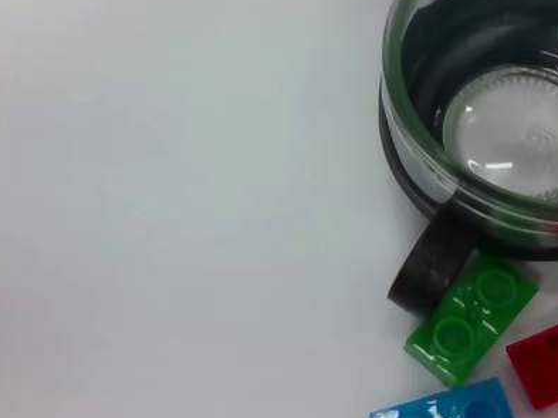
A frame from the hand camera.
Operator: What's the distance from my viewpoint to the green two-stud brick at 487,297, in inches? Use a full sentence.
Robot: The green two-stud brick at 487,297 lies at roughly 8.1 inches from the camera.
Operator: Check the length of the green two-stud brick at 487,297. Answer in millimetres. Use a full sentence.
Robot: The longest measurement of the green two-stud brick at 487,297 is around 31 millimetres.
